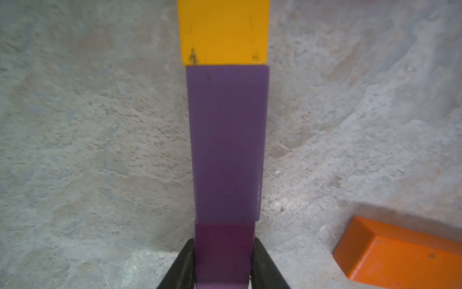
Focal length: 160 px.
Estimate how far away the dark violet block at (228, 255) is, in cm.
7.9
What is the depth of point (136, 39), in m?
0.064
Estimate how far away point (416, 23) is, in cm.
6.2
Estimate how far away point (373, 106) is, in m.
0.071
